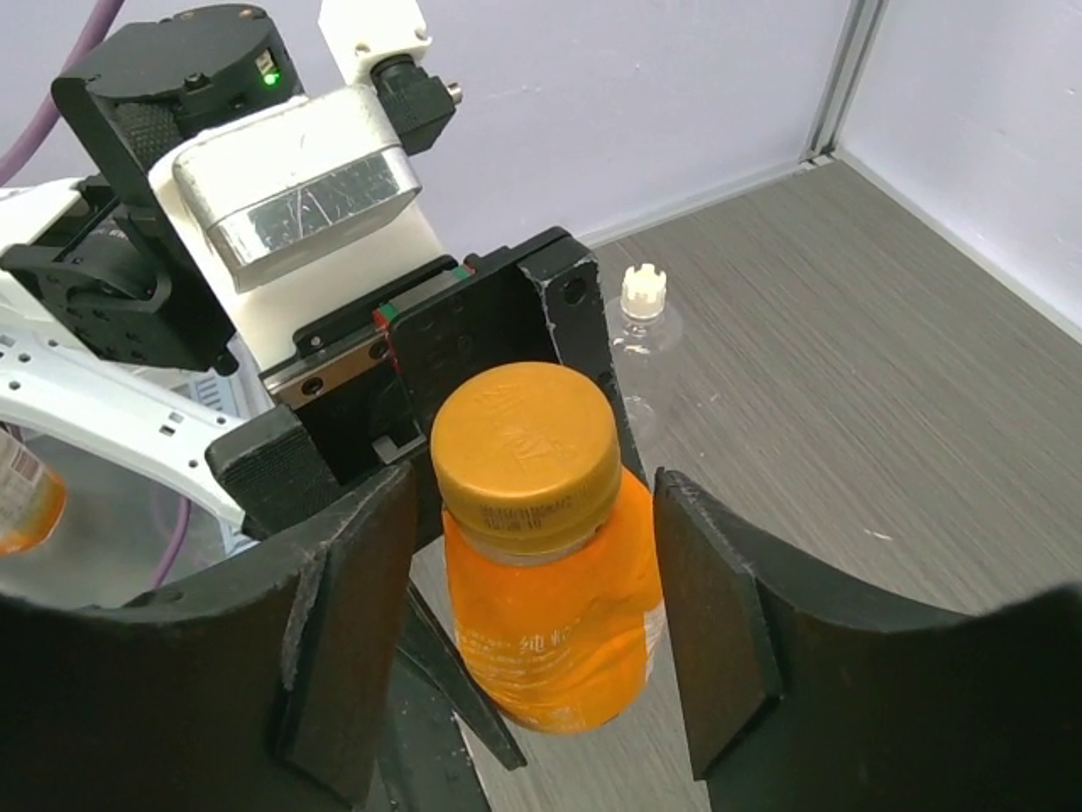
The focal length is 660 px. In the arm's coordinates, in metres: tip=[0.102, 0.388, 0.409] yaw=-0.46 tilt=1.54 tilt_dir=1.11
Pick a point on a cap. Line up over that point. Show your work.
Cap: pixel (528, 466)
Where the gripper would land: (531, 485)
Offset right in the image: about 0.001 m
Offset up in the image: about -0.012 m, after correcting for the viewing angle (in raw pixels, the point is above the landing spot)
Image right, in the arm's axes = (cos(yaw), sin(yaw)) = (cos(-0.46), sin(-0.46)) = (0.896, -0.444)
Image up, in the arm's axes = (-sin(yaw), cos(yaw)) = (0.444, 0.896)
Move = offset right * image right + offset up * image up = 0.001 * (0.896, -0.444) + (-0.012) * (0.444, 0.896) = (-0.004, -0.011) m
Target = tip + move = (0.102, 0.388) + (-0.004, -0.011) = (0.098, 0.377) m
Length of the move = sqrt((-0.004)^2 + (-0.011)^2) = 0.012 m
Lined up to begin with (within 0.02 m)? 0.012 < 0.02, so yes
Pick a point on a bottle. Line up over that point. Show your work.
Bottle: pixel (553, 582)
Where the gripper would land: (531, 485)
Offset right in the image: about 0.005 m
Offset up in the image: about -0.022 m
Image right, in the arm's axes = (cos(yaw), sin(yaw)) = (cos(-0.46), sin(-0.46)) = (0.896, -0.444)
Image up, in the arm's axes = (-sin(yaw), cos(yaw)) = (0.444, 0.896)
Move = offset right * image right + offset up * image up = 0.005 * (0.896, -0.444) + (-0.022) * (0.444, 0.896) = (-0.005, -0.022) m
Target = tip + move = (0.102, 0.388) + (-0.005, -0.022) = (0.097, 0.366) m
Length of the move = sqrt((-0.005)^2 + (-0.022)^2) = 0.023 m
Lined up to begin with (within 0.02 m)? 0.023 >= 0.02, so no
